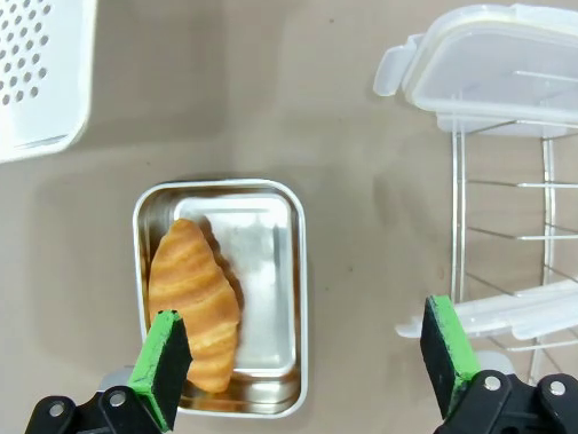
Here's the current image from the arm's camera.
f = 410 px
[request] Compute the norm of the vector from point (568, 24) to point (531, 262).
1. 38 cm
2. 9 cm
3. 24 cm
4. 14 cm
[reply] 3
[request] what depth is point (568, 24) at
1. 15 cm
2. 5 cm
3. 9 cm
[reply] 1
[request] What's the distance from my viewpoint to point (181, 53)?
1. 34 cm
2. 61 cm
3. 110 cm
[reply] 1
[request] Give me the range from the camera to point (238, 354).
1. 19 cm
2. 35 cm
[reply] 2
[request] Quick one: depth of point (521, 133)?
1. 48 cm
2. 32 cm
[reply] 2
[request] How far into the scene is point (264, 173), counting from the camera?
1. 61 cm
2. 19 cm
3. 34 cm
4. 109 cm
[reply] 3
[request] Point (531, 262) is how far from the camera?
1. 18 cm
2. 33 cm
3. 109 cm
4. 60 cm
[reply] 2
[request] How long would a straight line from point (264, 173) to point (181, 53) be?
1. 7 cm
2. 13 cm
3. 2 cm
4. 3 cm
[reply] 2
